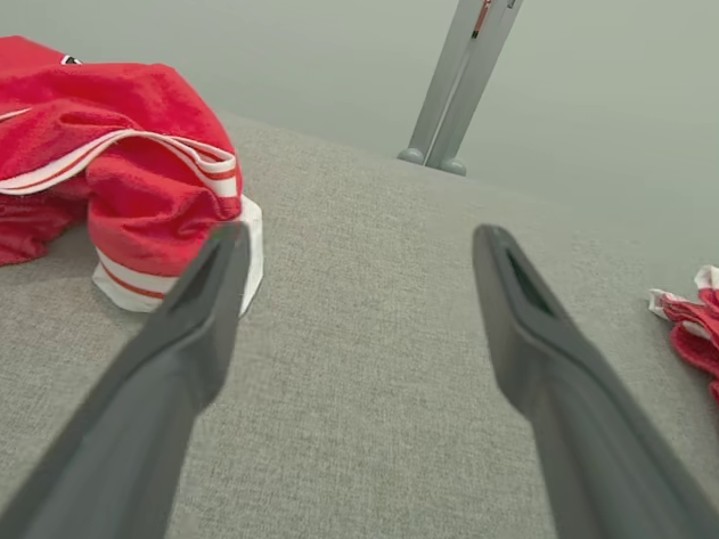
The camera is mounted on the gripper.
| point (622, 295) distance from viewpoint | 38.9cm |
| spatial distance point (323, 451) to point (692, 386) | 22.8cm |
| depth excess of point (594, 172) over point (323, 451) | 59.4cm |
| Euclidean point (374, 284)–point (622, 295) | 18.4cm |
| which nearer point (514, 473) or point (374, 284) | Point (514, 473) |
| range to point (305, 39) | 71.3cm |
